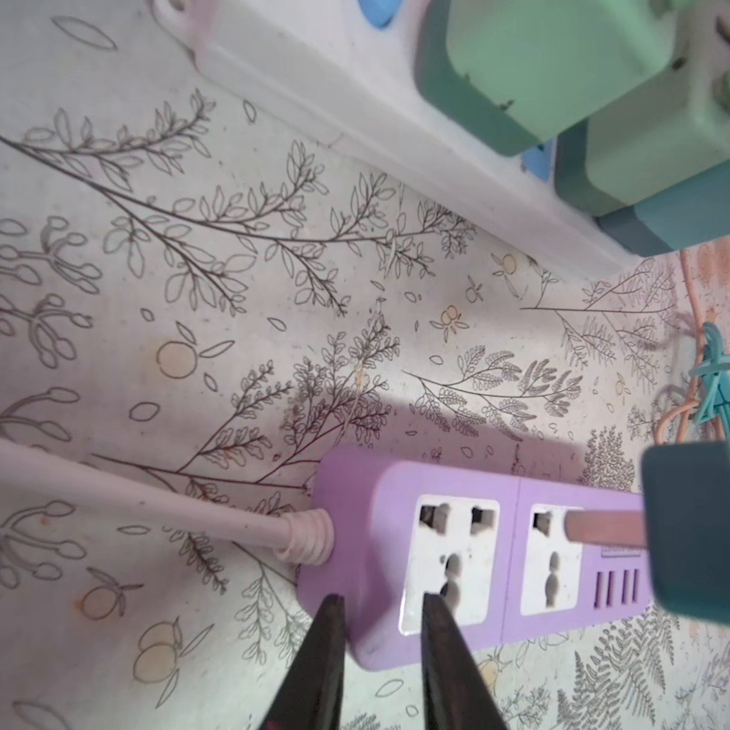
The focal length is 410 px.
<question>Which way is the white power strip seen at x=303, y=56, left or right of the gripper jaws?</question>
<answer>Left.</answer>
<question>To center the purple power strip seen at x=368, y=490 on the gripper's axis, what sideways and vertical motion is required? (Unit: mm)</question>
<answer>Left by 5 mm; up by 22 mm.</answer>
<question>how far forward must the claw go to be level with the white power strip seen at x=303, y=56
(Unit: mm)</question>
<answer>51 mm.</answer>
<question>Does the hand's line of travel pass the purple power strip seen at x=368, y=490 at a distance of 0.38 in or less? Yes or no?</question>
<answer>No.</answer>
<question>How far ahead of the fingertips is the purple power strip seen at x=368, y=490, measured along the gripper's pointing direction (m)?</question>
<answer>0.013 m.</answer>
